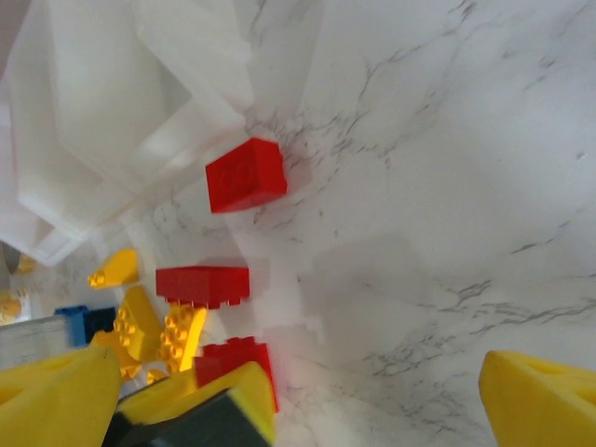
**which one closer to gripper, the yellow lego seen at (118, 270) or the red lego seen at (245, 179)?**
red lego

